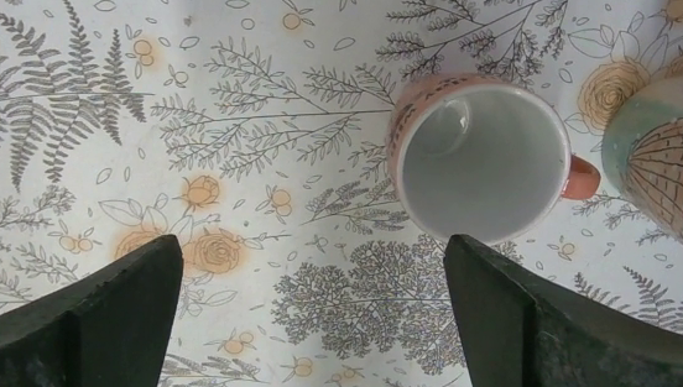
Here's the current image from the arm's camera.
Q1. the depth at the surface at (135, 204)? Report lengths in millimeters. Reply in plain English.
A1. Depth: 301 mm.

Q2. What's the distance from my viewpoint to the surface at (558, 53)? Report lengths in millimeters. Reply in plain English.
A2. Around 285 mm.

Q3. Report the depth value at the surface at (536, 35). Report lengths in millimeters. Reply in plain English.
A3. 281 mm from the camera.

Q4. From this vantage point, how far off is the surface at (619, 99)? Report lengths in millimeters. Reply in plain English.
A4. 297 mm, roughly.

